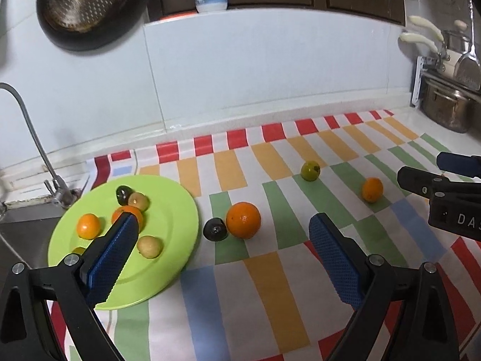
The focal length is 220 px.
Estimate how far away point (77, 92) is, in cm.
33.6
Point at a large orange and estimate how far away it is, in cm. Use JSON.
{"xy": [243, 220], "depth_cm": 22.3}
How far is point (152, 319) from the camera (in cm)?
15.7
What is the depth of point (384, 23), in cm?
36.9
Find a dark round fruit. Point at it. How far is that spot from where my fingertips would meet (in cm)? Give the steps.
Where the fingertips would meet: at (223, 210), depth ~ 13.1 cm
Dark round fruit: at (214, 229), depth ~ 22.9 cm
Ahead = object depth - fingertip depth = 22.9 - 13.1 = 9.8 cm
Right of the fingertips ~ -0.9 cm
Down from the fingertips ~ 4.8 cm
Total distance = sqrt(ahead**2 + right**2 + down**2) = sqrt(9.8**2 + (-0.9)**2 + 4.8**2) = 10.9 cm
